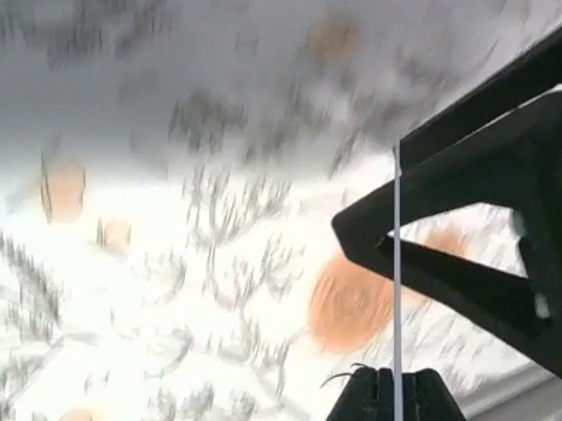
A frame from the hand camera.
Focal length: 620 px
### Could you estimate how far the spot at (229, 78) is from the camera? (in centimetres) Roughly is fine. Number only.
18

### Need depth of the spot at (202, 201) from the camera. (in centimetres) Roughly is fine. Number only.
18

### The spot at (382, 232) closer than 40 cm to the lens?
Yes

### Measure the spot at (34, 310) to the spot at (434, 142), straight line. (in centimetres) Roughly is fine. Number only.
12

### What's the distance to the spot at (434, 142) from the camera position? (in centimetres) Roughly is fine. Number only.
18

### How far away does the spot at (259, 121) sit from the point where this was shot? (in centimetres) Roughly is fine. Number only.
19

